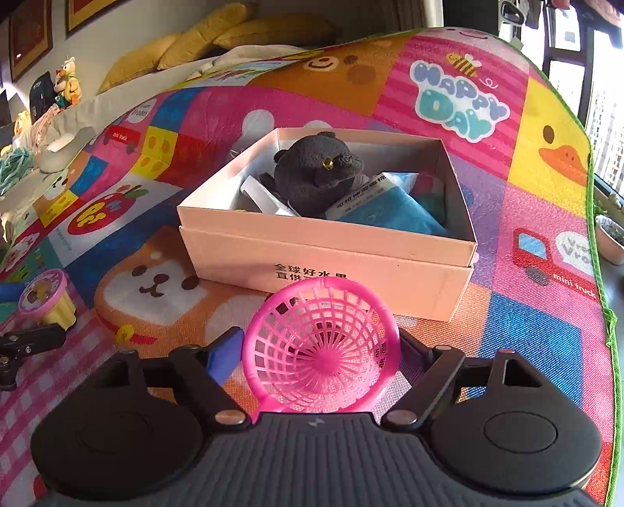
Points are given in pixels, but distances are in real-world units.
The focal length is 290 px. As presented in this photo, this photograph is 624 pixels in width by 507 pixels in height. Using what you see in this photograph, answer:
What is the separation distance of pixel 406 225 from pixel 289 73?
1.021ft

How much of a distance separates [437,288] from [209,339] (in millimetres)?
150

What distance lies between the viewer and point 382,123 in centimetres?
32.6

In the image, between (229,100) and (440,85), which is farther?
(229,100)

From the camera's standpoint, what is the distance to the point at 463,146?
0.31m

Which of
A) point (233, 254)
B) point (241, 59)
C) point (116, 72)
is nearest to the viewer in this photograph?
point (233, 254)

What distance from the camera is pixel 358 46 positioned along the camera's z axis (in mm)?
341

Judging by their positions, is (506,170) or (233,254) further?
(506,170)

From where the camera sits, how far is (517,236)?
25.6 cm

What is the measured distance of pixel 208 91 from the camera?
38.6 cm

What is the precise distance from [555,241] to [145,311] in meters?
0.41

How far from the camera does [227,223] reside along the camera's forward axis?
7.11 inches

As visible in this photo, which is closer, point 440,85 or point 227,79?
point 440,85

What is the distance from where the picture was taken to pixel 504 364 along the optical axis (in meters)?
0.07

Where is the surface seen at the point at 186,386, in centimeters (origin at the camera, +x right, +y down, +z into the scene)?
(-3.4, 3.3, 6.7)

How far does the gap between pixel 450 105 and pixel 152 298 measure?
1.297ft

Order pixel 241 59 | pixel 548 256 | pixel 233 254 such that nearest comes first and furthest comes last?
1. pixel 233 254
2. pixel 548 256
3. pixel 241 59

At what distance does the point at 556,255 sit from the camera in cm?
23.4

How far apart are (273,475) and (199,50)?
3.904 feet

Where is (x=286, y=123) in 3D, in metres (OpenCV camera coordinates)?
(-0.039, -0.183, 0.350)

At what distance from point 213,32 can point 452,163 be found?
97.7 cm

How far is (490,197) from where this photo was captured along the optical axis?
0.988ft

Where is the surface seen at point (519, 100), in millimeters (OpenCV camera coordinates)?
(289, -230, 289)
